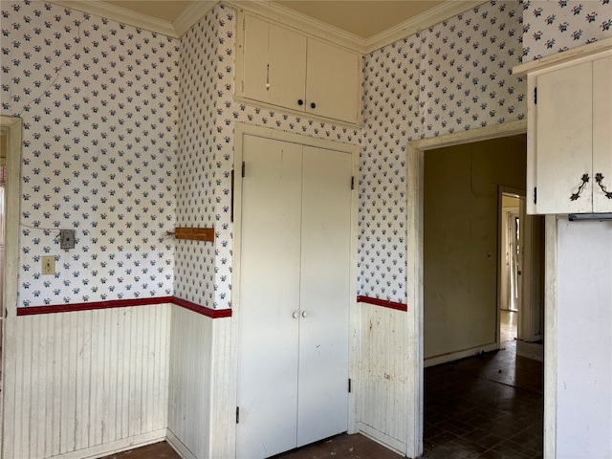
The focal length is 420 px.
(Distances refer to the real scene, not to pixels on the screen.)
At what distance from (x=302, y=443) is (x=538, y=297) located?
14.4ft

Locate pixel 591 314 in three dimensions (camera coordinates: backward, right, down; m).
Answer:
(-1.68, 1.15, 0.34)

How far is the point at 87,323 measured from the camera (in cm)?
261

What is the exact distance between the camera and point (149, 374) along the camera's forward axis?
9.27 ft

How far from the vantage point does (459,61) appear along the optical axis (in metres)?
2.50

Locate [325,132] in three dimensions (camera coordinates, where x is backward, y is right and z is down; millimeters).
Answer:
(-2914, 136, -674)

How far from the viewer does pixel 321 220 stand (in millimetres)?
2887

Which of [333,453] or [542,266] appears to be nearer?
[333,453]

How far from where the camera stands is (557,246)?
177 cm

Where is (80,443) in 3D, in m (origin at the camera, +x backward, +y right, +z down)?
(-2.58, -1.39, 1.31)

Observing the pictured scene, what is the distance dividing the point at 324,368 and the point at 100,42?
258cm

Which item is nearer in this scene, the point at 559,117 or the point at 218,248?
the point at 559,117

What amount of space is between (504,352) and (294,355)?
363cm

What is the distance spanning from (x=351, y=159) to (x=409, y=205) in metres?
0.59

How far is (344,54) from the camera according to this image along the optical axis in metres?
3.00

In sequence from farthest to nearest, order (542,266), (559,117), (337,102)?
(542,266) > (337,102) > (559,117)

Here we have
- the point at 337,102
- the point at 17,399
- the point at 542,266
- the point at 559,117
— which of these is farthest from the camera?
the point at 542,266

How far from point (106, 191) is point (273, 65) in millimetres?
1329

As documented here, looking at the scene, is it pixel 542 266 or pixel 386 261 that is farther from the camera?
pixel 542 266

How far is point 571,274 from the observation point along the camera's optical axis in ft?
5.68

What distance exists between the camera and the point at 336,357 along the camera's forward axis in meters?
2.95

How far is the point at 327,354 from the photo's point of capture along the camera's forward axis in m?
2.91

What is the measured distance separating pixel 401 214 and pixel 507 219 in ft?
20.4
